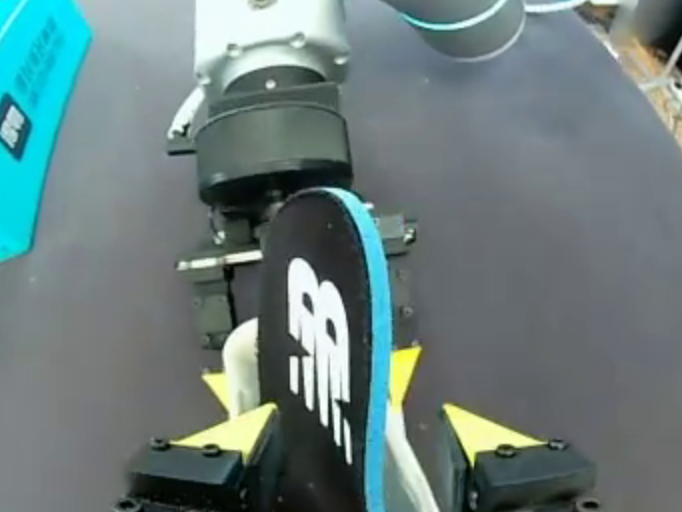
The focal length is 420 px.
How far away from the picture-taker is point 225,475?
7.4 cm

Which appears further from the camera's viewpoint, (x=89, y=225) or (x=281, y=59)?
(x=89, y=225)

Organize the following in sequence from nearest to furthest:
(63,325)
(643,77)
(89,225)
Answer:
(63,325)
(89,225)
(643,77)

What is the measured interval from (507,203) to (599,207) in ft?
0.268

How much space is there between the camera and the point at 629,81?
0.356 meters

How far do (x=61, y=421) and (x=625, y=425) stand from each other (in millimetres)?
411

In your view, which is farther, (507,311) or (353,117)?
(353,117)

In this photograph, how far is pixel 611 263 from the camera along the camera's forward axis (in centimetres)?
27.3

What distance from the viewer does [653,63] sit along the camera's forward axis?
141.6 cm

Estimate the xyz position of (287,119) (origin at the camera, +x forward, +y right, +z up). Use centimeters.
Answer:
(15.5, -2.1, 5.2)

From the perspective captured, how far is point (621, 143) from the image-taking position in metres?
0.320

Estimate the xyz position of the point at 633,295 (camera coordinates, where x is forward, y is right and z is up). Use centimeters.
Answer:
(26.1, 21.7, -3.0)

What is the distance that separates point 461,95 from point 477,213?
0.415 ft

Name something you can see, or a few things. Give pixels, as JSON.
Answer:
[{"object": "insole", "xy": [327, 359]}]

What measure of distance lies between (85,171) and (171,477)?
387mm

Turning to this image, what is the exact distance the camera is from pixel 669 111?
1297mm

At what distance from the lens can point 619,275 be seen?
268 mm

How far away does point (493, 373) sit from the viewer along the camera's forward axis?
0.252 metres
